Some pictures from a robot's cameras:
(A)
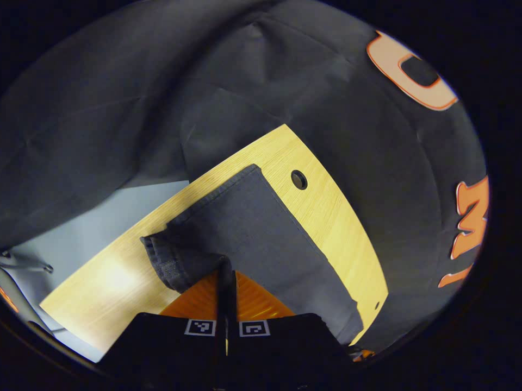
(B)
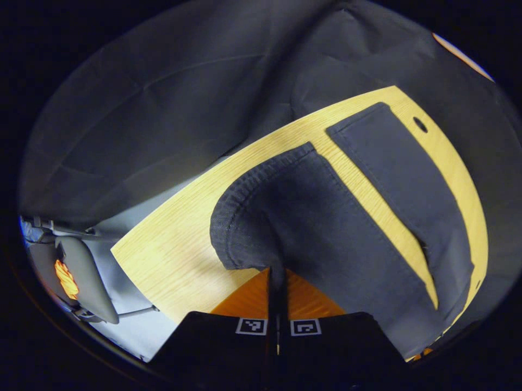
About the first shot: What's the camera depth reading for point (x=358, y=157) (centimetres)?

44.0 cm

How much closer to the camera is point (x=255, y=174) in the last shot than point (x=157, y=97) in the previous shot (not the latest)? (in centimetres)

19.6 cm

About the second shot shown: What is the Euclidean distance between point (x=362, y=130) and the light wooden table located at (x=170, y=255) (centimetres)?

30.6 cm

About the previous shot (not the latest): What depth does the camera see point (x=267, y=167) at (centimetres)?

37.6 cm

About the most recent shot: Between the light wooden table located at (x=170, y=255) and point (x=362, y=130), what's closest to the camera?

the light wooden table located at (x=170, y=255)

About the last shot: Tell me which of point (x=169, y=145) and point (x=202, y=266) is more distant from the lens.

point (x=169, y=145)

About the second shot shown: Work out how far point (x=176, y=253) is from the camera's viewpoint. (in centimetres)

14.6 cm

